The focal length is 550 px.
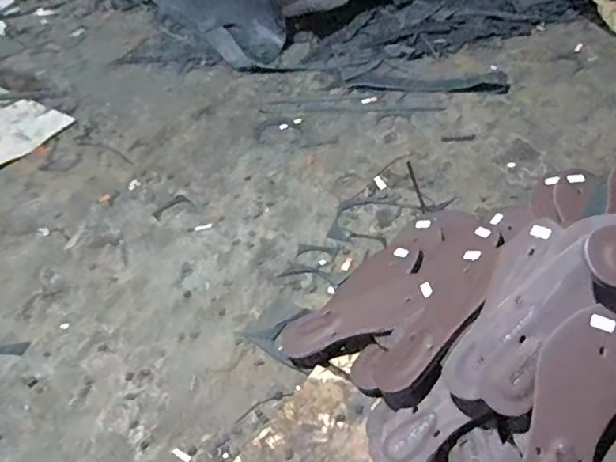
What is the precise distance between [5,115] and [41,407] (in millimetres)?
849

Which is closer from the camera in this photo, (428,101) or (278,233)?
(278,233)

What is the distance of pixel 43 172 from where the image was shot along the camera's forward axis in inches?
51.55

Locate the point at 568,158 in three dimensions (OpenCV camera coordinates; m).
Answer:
(0.500, -0.141, 0.997)

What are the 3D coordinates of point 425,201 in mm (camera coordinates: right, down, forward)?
(224, -54, 1016)

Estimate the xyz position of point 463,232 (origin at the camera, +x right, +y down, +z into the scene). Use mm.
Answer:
(244, 2, 831)

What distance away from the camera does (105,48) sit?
165.8cm

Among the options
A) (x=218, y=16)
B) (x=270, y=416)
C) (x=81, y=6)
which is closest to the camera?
(x=270, y=416)

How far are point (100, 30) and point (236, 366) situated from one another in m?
1.237

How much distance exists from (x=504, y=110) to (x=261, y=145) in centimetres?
52.1

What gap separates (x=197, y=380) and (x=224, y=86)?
815 mm

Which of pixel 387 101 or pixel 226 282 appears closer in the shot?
pixel 226 282

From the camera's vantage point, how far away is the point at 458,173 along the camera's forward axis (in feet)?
3.429

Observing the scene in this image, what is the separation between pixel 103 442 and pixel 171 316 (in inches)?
8.36

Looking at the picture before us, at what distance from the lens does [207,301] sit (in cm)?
96.2

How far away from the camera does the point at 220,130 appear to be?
1.305 meters

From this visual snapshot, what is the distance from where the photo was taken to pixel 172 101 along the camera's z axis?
143.1 centimetres

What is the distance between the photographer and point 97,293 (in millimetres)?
1024

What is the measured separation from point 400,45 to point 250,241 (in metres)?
0.686

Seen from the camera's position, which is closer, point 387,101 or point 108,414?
point 108,414

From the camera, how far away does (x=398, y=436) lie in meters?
0.636

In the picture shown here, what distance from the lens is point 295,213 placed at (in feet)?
3.508

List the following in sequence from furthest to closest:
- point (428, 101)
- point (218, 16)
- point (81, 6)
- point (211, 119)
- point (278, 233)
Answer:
1. point (81, 6)
2. point (218, 16)
3. point (211, 119)
4. point (428, 101)
5. point (278, 233)
